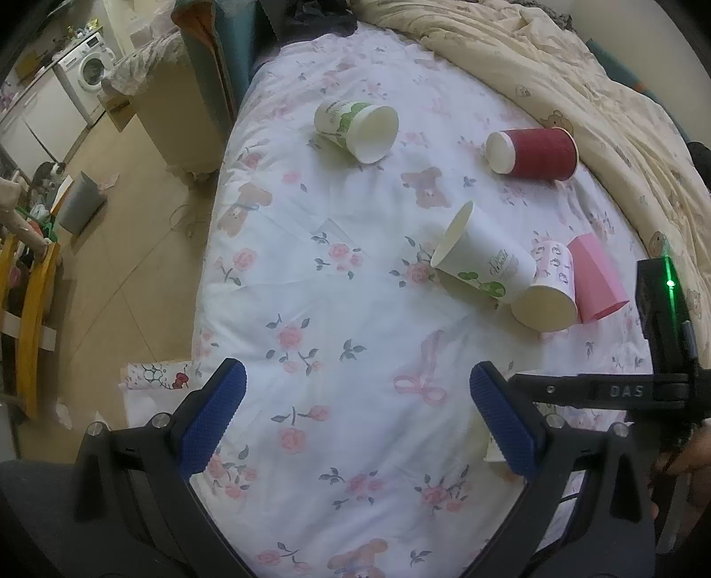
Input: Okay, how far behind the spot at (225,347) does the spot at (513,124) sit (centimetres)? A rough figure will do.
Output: It's 17 cm deeper.
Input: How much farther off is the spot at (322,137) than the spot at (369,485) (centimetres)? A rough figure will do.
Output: The spot at (322,137) is 12 cm farther back.
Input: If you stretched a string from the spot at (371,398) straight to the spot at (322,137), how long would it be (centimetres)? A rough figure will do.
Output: Estimated: 29 cm.
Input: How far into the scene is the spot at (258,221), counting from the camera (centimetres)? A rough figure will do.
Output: It's roughly 24 cm from the lens.
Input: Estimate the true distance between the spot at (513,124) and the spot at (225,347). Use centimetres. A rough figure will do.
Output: It comes to 54 cm.
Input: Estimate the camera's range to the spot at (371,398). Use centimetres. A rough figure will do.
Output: I'd say 20 cm.
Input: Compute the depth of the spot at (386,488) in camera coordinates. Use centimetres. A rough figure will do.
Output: About 18 cm.
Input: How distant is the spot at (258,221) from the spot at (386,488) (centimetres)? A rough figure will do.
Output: Looks like 26 cm.
